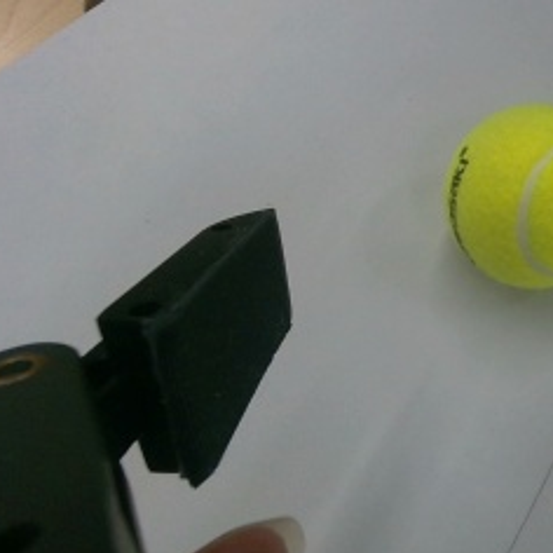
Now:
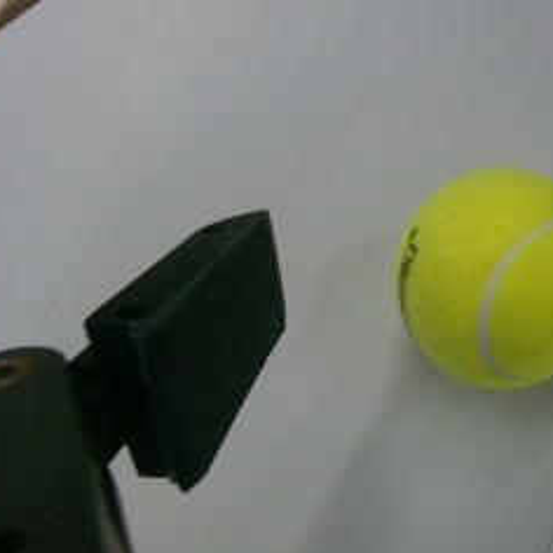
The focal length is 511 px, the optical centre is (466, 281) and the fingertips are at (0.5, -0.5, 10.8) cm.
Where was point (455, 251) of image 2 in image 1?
[501, 158]
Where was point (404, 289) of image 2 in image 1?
[455, 196]
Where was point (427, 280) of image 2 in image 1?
[478, 182]
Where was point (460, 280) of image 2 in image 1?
[505, 179]
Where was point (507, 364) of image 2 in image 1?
[541, 252]
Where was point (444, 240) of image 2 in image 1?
[491, 150]
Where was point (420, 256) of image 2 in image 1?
[471, 166]
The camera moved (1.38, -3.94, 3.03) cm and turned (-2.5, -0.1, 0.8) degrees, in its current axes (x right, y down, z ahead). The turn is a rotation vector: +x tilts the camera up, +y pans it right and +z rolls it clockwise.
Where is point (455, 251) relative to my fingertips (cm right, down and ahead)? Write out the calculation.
In image 1: (501, 158)
Lens distortion: small
Without the rotation = (501, 158) rotated by (2.5, 0.1, -0.8) degrees = (500, 134)
Shift in y = 134 - 251 = -117 px
Pixels from centre = 134 - 281 = -147 px
Depth = (focal length * move down - pixels from centre * move ahead) / shift = (511 * (-3.94) - (-147) * 3.03) / (-117) = (-2013.34 - (-445.41)) / (-117) = -1567.93 / (-117) = 13.4 cm
Right of the camera = (x - centre x) * depth / focal length = (455 - 466) * 13.4 / 511 = -0.3 cm
Down from the camera = (y - centre y) * depth / focal length = (251 - 281) * 13.4 / 511 = -0.8 cm
From the fingertips = (right, down, depth) - fingertips = (-0.3, -0.8, 13.4) - (0.5, -0.5, 10.8) = (-0.8, -0.3, 2.6) cm
Between the fingers? no
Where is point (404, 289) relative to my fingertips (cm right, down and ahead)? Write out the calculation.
In image 1: (455, 196)
Lens distortion: small
Without the rotation = (455, 196) rotated by (2.5, 0.1, -0.8) degrees = (454, 173)
Shift in y = 173 - 289 = -116 px
Pixels from centre = 173 - 281 = -108 px
Depth = (focal length * move down - pixels from centre * move ahead) / shift = (511 * (-3.94) - (-108) * 3.03) / (-116) = (-2013.34 - (-327.24)) / (-116) = -1686.1 / (-116) = 14.5 cm
Right of the camera = (x - centre x) * depth / focal length = (404 - 466) * 14.5 / 511 = -1.8 cm
Down from the camera = (y - centre y) * depth / focal length = (289 - 281) * 14.5 / 511 = 0.2 cm
From the fingertips = (right, down, depth) - fingertips = (-1.8, 0.2, 14.5) - (0.5, -0.5, 10.8) = (-2.3, 0.7, 3.7) cm
Between the fingers? no
